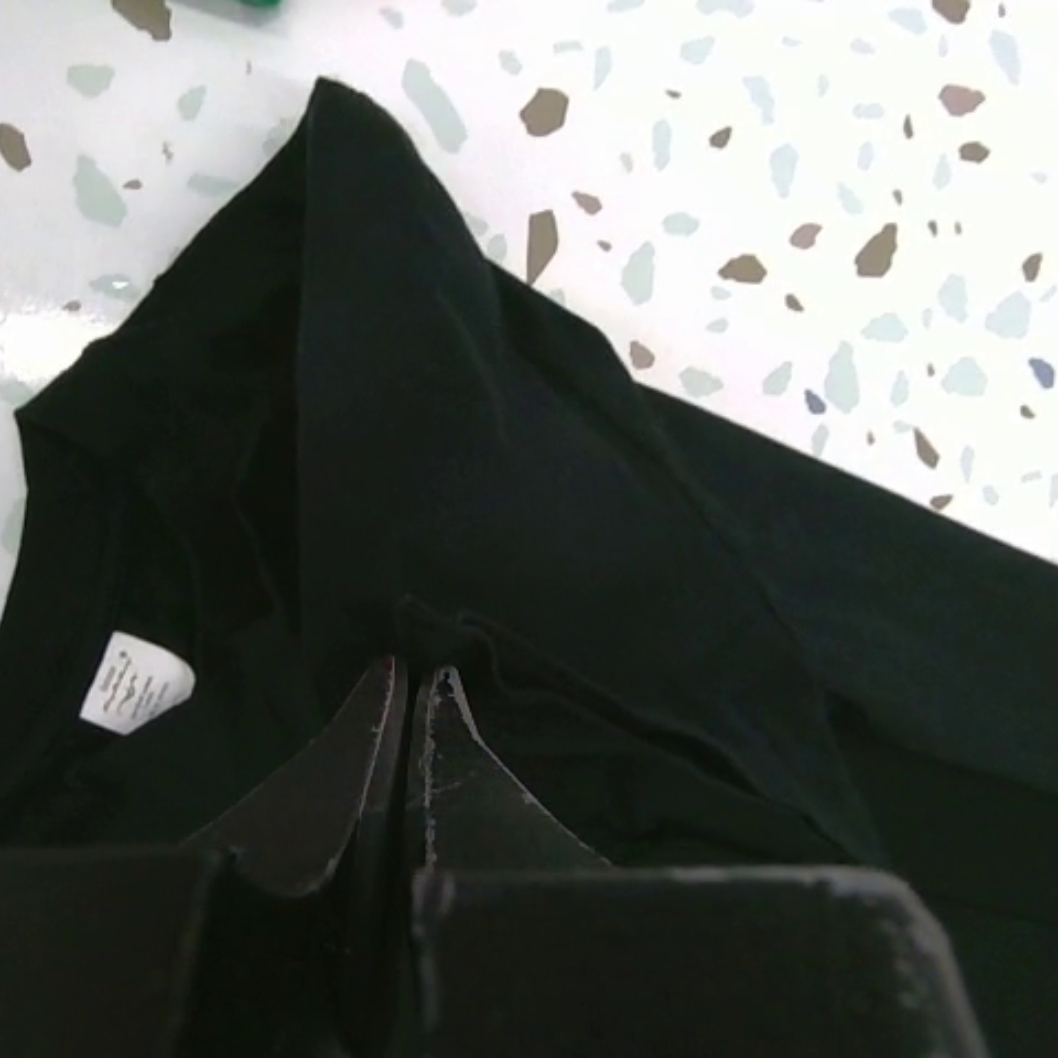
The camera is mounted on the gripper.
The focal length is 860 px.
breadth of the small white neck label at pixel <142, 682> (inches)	1.0
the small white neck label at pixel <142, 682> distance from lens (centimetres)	26.3
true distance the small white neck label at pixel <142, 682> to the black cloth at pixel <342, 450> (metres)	0.096
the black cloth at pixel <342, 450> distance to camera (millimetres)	243
